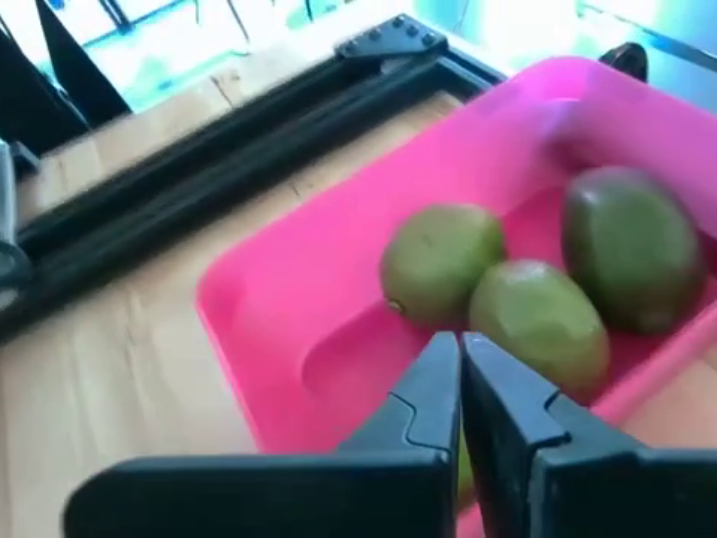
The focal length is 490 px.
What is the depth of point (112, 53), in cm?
273.9
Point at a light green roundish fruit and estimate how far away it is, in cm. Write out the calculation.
Pixel: (445, 247)
Edges: (403, 316), (476, 205)
Apparent span = sqrt((476 - 403)**2 + (316 - 205)**2) = 133 px
Physical span ~ 5.5 cm
Depth = focal length * physical span / apparent span = 490 * 5.5 / 133 = 20.3 cm
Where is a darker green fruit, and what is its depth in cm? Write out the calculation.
Pixel: (631, 239)
Edges: (579, 175), (683, 317)
Apparent span = sqrt((683 - 579)**2 + (317 - 175)**2) = 176 px
Physical span ~ 6.4 cm
Depth = focal length * physical span / apparent span = 490 * 6.4 / 176 = 17.8 cm
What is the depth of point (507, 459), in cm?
7.0
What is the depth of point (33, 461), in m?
0.22
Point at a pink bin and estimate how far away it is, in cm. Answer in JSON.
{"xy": [315, 345], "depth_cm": 22.0}
